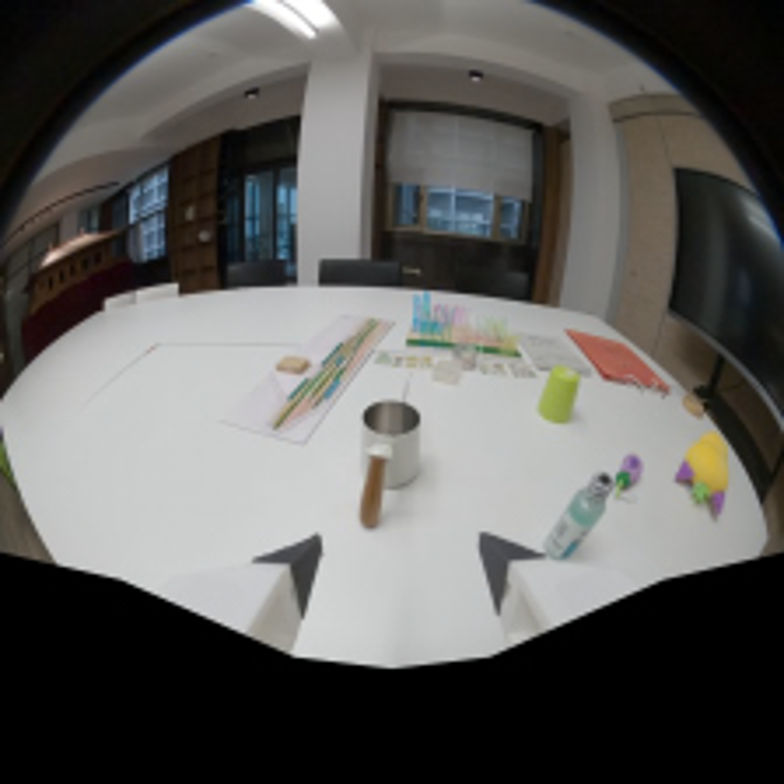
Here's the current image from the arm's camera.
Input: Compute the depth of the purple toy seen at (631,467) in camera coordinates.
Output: About 361 mm
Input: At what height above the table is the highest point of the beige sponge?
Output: About 18 mm
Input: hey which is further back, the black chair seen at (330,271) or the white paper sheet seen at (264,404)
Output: The black chair
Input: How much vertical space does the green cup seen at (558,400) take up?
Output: About 90 mm
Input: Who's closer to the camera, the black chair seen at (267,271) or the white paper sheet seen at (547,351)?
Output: The white paper sheet
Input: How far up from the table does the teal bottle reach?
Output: About 118 mm
